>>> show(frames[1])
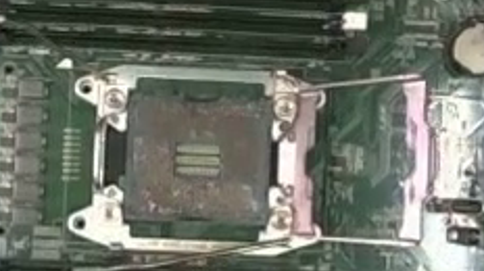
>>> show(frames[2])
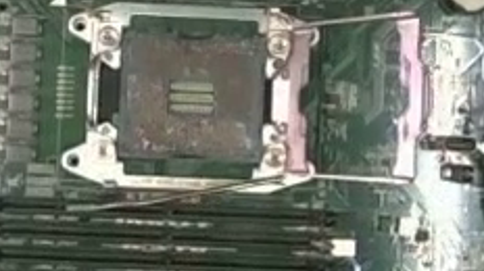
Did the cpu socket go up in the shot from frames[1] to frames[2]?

yes

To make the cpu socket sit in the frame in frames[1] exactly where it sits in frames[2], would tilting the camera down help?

yes

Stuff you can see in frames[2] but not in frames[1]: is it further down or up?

down

